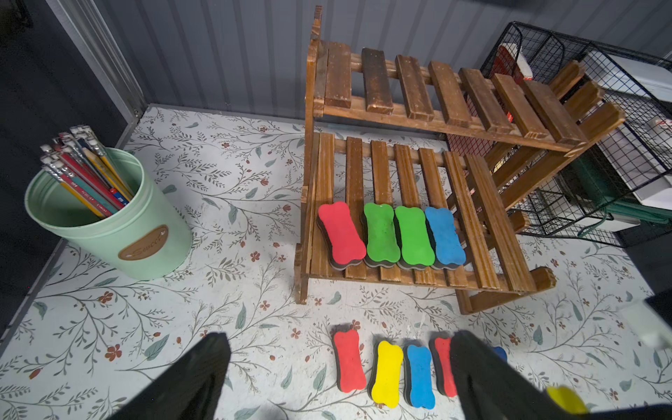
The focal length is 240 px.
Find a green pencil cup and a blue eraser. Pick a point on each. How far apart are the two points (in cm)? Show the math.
Green pencil cup: at (141, 239), depth ≈ 28.8 cm
Blue eraser: at (451, 257), depth ≈ 26.6 cm
Offset in the image plane ≈ 37.0 cm
Depth offset = 28.8 - 26.6 = 2.2 cm
Straight-line distance = √(offset in the image plane² + depth offset²) = √(37.0² + 2.2²) = 37.1 cm
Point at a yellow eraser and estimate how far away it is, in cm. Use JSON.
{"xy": [390, 353], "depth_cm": 34.4}
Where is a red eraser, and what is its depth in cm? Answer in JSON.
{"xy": [346, 340], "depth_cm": 34.1}
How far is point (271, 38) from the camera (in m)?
0.475
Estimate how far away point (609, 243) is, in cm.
54.2
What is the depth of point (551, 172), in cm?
28.2
